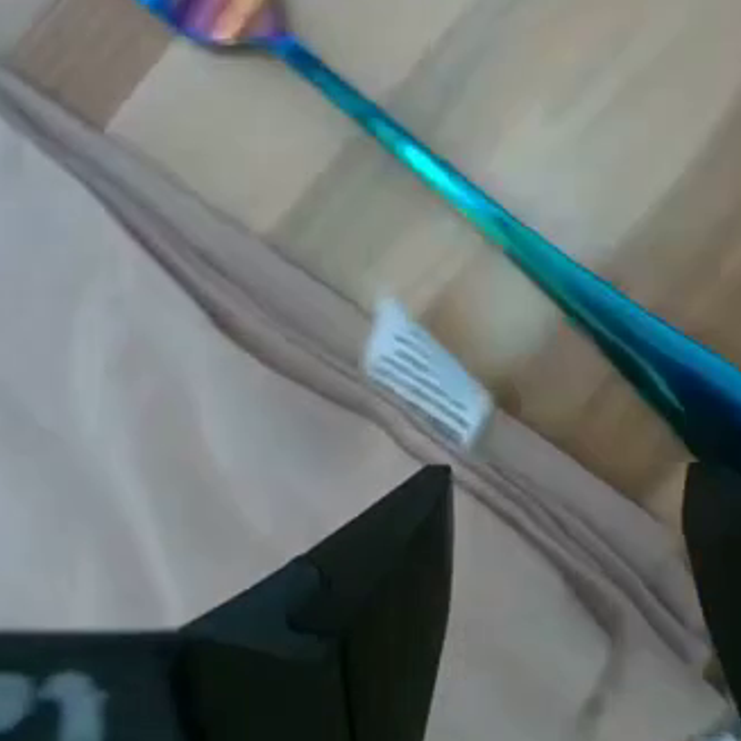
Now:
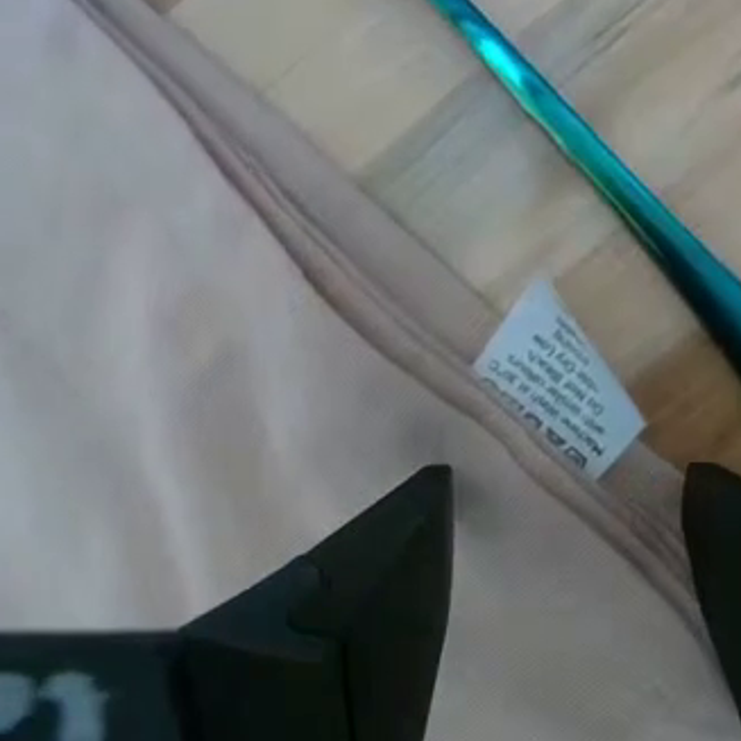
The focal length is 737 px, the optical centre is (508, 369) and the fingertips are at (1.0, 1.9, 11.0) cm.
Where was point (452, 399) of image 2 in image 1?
[341, 400]
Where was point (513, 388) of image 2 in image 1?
[389, 381]
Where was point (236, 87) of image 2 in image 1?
[161, 178]
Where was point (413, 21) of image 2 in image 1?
[295, 100]
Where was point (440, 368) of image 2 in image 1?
[334, 378]
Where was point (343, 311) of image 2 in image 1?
[246, 344]
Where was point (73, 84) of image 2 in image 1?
[21, 194]
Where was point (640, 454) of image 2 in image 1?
[503, 424]
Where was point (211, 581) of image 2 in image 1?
[179, 580]
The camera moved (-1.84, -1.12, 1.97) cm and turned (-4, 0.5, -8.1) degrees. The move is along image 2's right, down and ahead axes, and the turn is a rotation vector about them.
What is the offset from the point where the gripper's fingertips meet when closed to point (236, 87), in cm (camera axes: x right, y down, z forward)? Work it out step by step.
Match in image 1: (161, 178)
Lens distortion: small
With the camera's turn undone = (161, 178) rotated by (4, -0.5, 8.1) degrees = (180, 72)
Shift in x = 180 - 236 = -56 px
Pixels from centre = 180 - 508 = -328 px
Depth = (focal length · move right - pixels from centre · move ahead) / shift = (737 · (-1.84) - (-328) · 1.97) / (-56) = (-1356.08 - (-646.16)) / (-56) = -709.92 / (-56) = 12.7 cm
Right of the camera = (x - centre x) · depth / focal length = (236 - 508) · 12.7 / 737 = -4.7 cm
Down from the camera = (y - centre y) · depth / focal length = (87 - 369) · 12.7 / 737 = -4.9 cm
From the fingertips = (right, down, depth) - fingertips = (-4.7, -4.9, 12.7) - (1.0, 1.9, 11.0) = (-5.7, -6.8, 1.7) cm
Between the fingers? no
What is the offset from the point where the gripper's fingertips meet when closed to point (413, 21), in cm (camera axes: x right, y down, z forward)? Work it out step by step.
Match in image 1: (295, 100)
Lens distortion: small
With the camera's turn undone = (295, 100) rotated by (4, -0.5, 8.1) degrees = (327, 10)
Shift in x = 327 - 413 = -86 px
Pixels from centre = 327 - 508 = -181 px
Depth = (focal length · move right - pixels from centre · move ahead) / shift = (737 · (-1.84) - (-181) · 1.97) / (-86) = (-1356.08 - (-356.57)) / (-86) = -999.51 / (-86) = 11.6 cm
Right of the camera = (x - centre x) · depth / focal length = (413 - 508) · 11.6 / 737 = -1.5 cm
Down from the camera = (y - centre y) · depth / focal length = (21 - 369) · 11.6 / 737 = -5.5 cm
From the fingertips = (right, down, depth) - fingertips = (-1.5, -5.5, 11.6) - (1.0, 1.9, 11.0) = (-2.5, -7.4, 0.6) cm
Between the fingers? no
